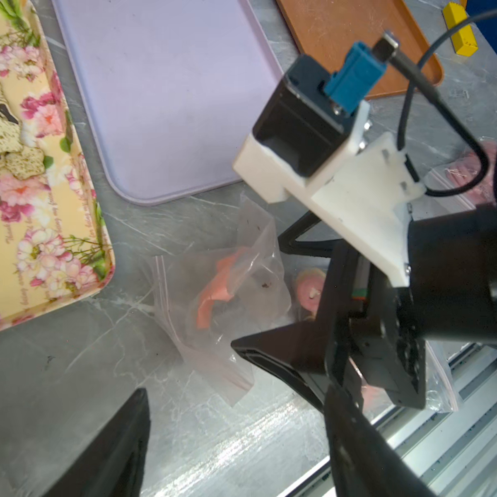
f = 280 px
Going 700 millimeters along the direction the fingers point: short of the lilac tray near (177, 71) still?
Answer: No.
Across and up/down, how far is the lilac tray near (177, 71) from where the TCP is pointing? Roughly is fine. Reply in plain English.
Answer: 68 millimeters to the left and 109 millimeters up, then it's aligned.
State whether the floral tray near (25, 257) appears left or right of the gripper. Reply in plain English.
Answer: I'd say left.
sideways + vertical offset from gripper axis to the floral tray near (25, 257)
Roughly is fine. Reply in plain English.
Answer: To line the gripper up with the floral tray near (25, 257) in its own frame, it should move 169 millimeters to the left and 21 millimeters down.
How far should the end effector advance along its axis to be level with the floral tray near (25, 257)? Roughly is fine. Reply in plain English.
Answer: Around 130 millimeters forward.
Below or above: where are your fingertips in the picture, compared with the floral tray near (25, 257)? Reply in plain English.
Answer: In the picture, the fingertips are below the floral tray near (25, 257).
